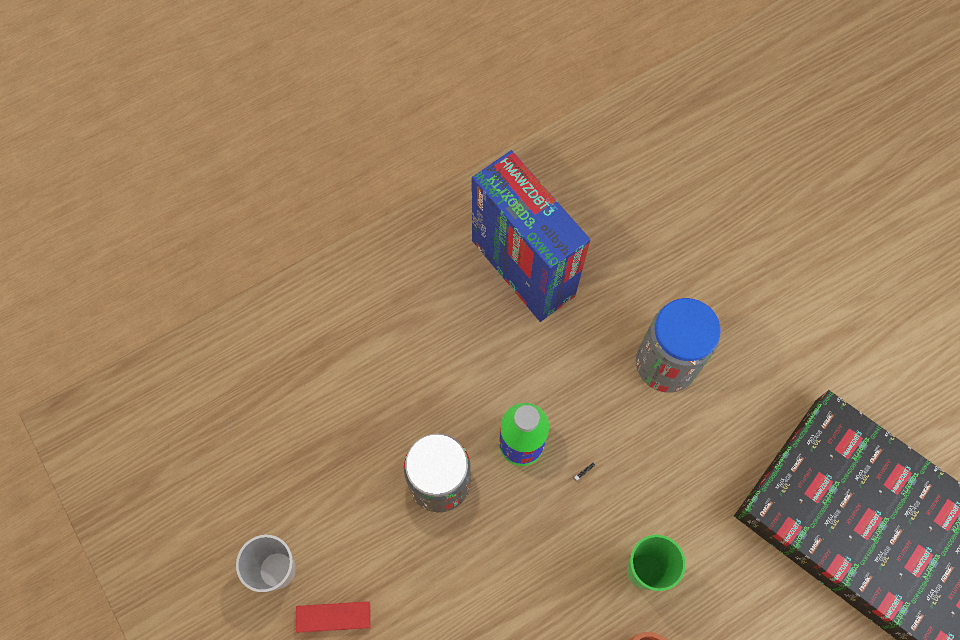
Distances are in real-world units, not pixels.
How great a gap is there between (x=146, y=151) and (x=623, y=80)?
1224 mm

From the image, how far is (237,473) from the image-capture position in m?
1.307

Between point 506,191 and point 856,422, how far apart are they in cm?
54.4

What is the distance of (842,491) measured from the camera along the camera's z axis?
4.095 feet

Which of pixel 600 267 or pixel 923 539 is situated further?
pixel 600 267

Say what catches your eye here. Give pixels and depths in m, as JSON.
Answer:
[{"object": "cup", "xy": [265, 564], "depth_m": 1.263}, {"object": "jar", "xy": [438, 472], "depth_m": 1.190}]

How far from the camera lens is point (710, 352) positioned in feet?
4.008

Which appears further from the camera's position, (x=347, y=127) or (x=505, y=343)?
(x=347, y=127)

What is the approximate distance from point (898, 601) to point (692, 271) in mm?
507

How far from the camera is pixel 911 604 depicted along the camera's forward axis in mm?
1201

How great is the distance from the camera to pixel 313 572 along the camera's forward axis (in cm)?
126.4

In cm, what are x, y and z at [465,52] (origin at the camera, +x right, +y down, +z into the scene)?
(-3.8, -69.8, 256.8)

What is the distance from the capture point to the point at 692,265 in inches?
55.62

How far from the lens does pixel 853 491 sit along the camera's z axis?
1.248 metres

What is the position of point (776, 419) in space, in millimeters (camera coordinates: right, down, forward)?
(403, 135, 1336)

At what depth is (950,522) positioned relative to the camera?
4.054 feet

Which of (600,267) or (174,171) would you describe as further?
(174,171)

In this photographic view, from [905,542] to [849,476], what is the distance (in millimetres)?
102
